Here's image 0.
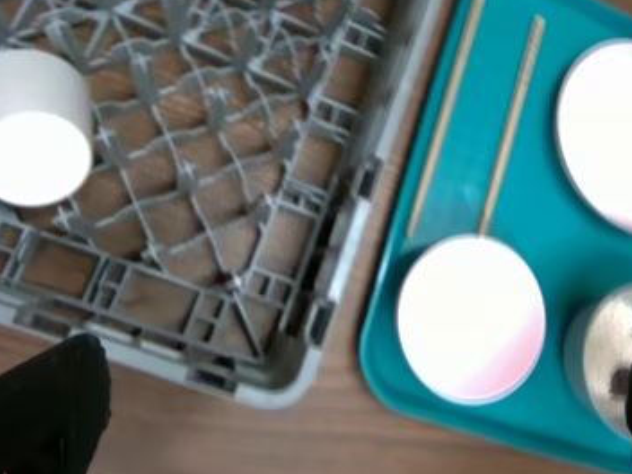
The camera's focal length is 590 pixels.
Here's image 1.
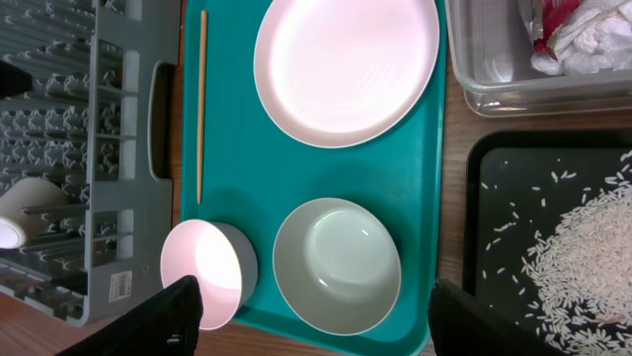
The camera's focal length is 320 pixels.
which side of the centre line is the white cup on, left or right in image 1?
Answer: left
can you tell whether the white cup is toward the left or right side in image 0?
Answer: left
